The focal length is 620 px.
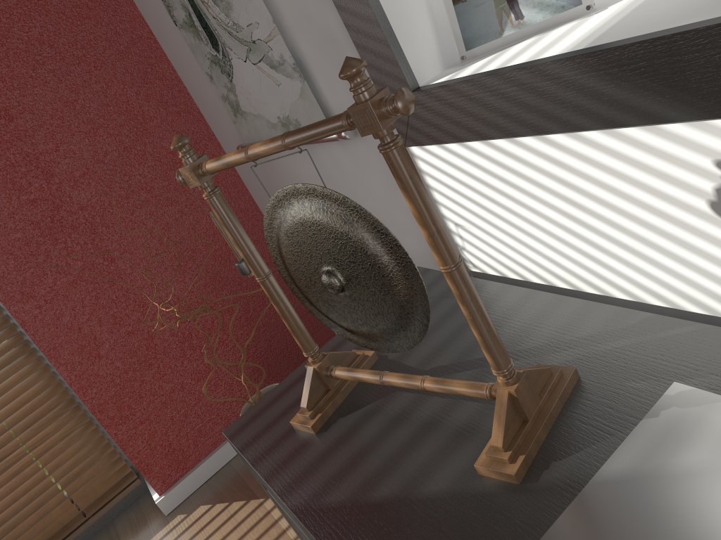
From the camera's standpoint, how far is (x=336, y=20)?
1.12m

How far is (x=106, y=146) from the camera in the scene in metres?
1.93

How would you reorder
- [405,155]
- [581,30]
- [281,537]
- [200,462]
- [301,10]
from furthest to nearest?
[200,462] → [281,537] → [301,10] → [581,30] → [405,155]

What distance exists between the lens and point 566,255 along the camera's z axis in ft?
3.36

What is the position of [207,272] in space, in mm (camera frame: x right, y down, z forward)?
(-524, 8, 2138)

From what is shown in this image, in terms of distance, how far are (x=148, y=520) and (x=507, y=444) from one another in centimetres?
181

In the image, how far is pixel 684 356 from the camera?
2.50ft

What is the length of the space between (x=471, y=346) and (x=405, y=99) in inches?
20.2

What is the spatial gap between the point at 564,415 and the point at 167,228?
1.58m

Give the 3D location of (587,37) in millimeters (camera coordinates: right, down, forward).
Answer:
(284, -291, 781)

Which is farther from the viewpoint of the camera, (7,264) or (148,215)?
(148,215)

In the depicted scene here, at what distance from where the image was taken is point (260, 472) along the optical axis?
1.00 m

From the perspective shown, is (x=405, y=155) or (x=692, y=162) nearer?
(x=405, y=155)

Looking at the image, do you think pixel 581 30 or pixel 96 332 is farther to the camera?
pixel 96 332

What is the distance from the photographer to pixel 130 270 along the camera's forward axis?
2013 mm

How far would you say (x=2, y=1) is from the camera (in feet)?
5.76

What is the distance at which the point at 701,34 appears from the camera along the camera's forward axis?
0.61 m

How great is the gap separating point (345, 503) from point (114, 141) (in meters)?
1.51

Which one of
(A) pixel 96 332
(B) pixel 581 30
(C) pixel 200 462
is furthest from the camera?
(C) pixel 200 462

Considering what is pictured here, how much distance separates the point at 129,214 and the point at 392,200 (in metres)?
1.01

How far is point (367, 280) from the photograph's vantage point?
31.4 inches

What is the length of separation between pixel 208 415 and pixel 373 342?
1464 mm

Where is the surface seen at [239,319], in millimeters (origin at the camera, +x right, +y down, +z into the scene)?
(-429, 176, 2216)
